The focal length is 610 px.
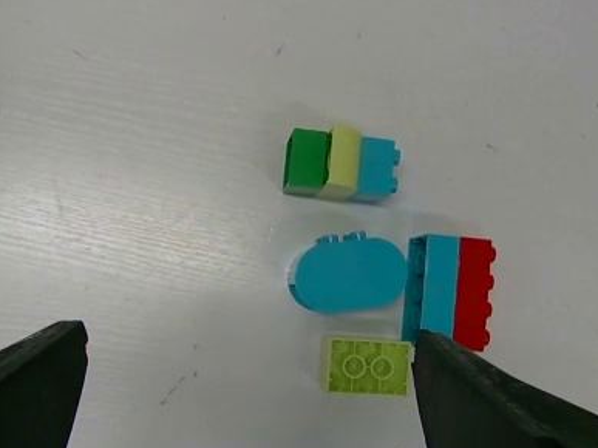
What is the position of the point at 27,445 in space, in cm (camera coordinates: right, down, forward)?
(-5.2, 4.2, 11.1)

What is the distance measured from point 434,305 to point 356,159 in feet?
0.30

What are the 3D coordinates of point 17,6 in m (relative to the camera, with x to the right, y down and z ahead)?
(-0.163, -0.125, 0.352)

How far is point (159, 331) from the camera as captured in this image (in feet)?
1.13

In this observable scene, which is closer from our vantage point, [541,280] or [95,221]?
[95,221]

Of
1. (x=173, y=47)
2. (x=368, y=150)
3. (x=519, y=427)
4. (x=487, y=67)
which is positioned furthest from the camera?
(x=487, y=67)

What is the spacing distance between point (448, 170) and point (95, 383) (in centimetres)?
24.5

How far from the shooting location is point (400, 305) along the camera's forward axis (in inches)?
14.35

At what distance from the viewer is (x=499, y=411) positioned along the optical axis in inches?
3.63

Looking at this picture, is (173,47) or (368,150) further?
(173,47)

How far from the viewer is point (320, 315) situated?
357 mm

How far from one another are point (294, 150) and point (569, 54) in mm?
197

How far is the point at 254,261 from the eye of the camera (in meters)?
0.35

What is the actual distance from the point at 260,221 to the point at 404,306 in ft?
0.33

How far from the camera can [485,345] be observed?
1.120ft

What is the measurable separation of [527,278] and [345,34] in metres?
0.19

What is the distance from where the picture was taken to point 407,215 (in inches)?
14.64

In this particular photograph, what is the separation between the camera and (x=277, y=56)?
0.37 meters

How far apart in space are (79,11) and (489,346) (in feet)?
1.03

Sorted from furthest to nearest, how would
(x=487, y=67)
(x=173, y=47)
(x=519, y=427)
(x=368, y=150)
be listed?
(x=487, y=67), (x=173, y=47), (x=368, y=150), (x=519, y=427)

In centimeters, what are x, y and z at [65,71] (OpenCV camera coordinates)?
(-13.5, -8.8, 35.1)

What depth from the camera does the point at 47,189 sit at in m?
0.34

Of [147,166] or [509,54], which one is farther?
[509,54]
